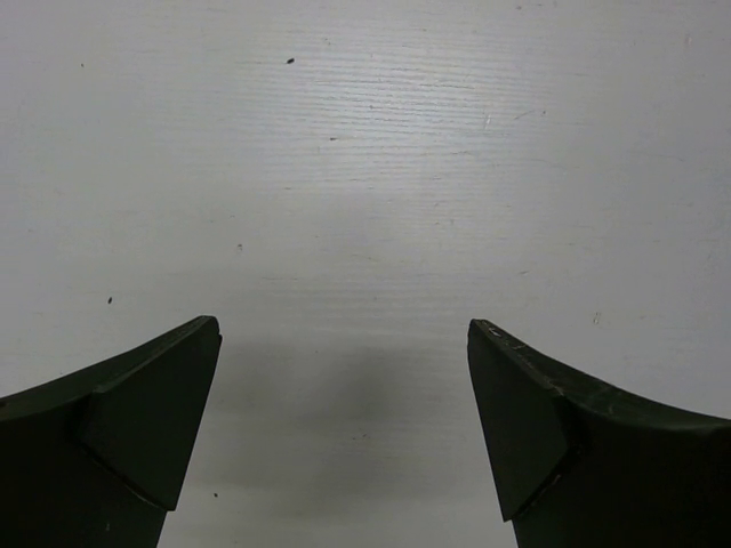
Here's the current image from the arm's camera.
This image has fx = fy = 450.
Q: Checking: how far is the point at (x=334, y=266) from the point at (x=456, y=373)?
1) 14.4cm
2) 8.9cm
A: 2
Q: How far away does the point at (x=71, y=461) sit from the point where this was shot?
1) 3.4cm
2) 5.1cm
3) 7.6cm
A: 3
Q: The point at (x=248, y=435) — depth?
1) 47.9cm
2) 24.6cm
A: 2
Q: Camera-to-point at (x=456, y=373) range?
1) 53.8cm
2) 24.5cm
A: 2
Q: How long would a straight line from the point at (x=224, y=348) to the point at (x=211, y=309) be?
1) 2.2cm
2) 1.1cm
A: 1
Q: Where along the depth axis is the point at (x=211, y=309), counting from the camera?
1) 48.5cm
2) 11.7cm
3) 5.8cm
4) 23.8cm
A: 4
Q: In this picture, how far from the camera is the point at (x=59, y=75)?
1) 22.5cm
2) 50.9cm
3) 33.8cm
A: 1
Q: Checking: how far is the point at (x=59, y=75) from the point at (x=248, y=435)?
1) 5.6cm
2) 21.1cm
3) 2.9cm
4) 10.9cm
A: 2
